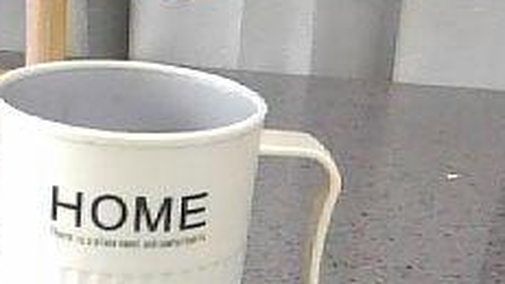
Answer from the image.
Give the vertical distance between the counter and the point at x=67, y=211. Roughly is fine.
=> About 74 mm.
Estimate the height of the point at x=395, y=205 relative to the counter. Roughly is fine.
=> About 0 mm.
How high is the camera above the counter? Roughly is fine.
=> About 188 mm.
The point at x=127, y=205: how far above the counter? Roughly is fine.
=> About 77 mm.
